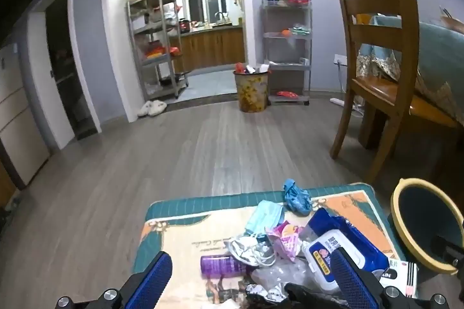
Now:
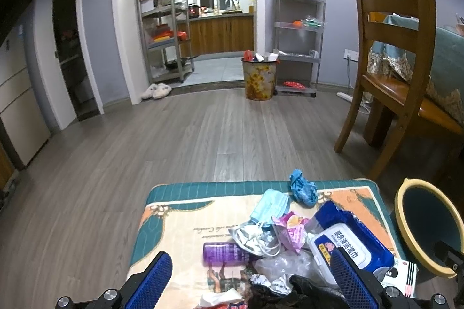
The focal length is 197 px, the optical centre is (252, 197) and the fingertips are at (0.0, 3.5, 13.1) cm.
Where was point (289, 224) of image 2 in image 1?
[284, 234]
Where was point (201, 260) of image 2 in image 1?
[199, 273]
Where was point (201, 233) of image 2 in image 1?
[199, 247]
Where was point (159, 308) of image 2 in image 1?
out of view
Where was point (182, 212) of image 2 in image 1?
[179, 227]
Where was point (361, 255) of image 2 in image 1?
[355, 259]
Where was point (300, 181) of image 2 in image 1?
[294, 190]
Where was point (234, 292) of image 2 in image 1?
[231, 302]
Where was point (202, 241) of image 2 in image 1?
[200, 254]
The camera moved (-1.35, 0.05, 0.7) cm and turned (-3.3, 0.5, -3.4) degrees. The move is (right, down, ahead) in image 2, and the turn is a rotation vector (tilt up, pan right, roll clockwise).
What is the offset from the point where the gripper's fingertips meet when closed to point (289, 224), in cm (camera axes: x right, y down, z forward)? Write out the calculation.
Same point in image 1: (284, 234)
Lens distortion: small
Corrected for the turn = (284, 234) rotated by (3.3, -0.5, 3.4) degrees = (280, 224)
Shift in x = 280 - 289 = -9 px, too small to triangulate
Depth by eye ~ 29.5 cm
Right of the camera ~ 5.7 cm
Down from the camera ~ 4.3 cm
Offset = (right, down, depth) - fingertips = (5.7, 4.3, 29.5) - (0.0, 3.5, 13.1) = (5.7, 0.8, 16.4) cm
Would the fingertips close on that exact spot? no
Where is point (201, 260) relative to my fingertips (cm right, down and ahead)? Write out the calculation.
Same point in image 1: (199, 273)
Lens distortion: small
Corrected for the turn = (199, 273) rotated by (3.3, -0.5, 3.4) degrees = (194, 257)
Shift in x = 194 - 201 = -7 px, too small to triangulate
Depth by eye ~ 29.9 cm
Right of the camera ~ -8.2 cm
Down from the camera ~ 10.2 cm
Offset = (right, down, depth) - fingertips = (-8.2, 10.2, 29.9) - (0.0, 3.5, 13.1) = (-8.2, 6.7, 16.8) cm
Would the fingertips close on that exact spot? no
